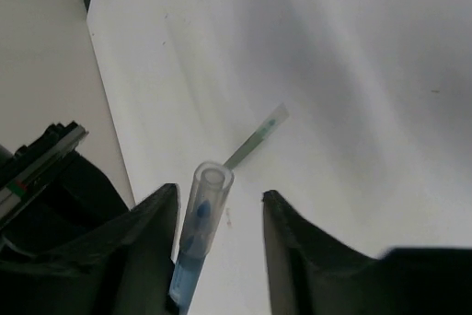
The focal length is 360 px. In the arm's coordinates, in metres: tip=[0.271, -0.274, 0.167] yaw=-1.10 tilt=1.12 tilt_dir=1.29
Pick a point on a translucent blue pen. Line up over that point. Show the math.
Translucent blue pen: at (201, 205)
Where the gripper would land: (422, 155)
Error right in the picture ≈ 0.009 m (measured parallel to the ground, though from here the point appears left of the landing spot)
Error up in the picture ≈ 0.001 m
Picture right, in the arm's axes = (cos(yaw), sin(yaw)) = (cos(-1.10), sin(-1.10)) = (0.454, -0.891)
Picture up, in the arm's axes = (-sin(yaw), cos(yaw)) = (0.891, 0.454)
Move = error right * picture right + error up * picture up = 0.009 * (0.454, -0.891) + 0.001 * (0.891, 0.454) = (0.005, -0.008) m
Target = tip + move = (0.271, -0.274) + (0.005, -0.008) = (0.276, -0.282) m
Length of the move = sqrt(0.005^2 + (-0.008)^2) = 0.009 m
Lined up before the move (within 0.02 m)? 0.009 < 0.02, so yes
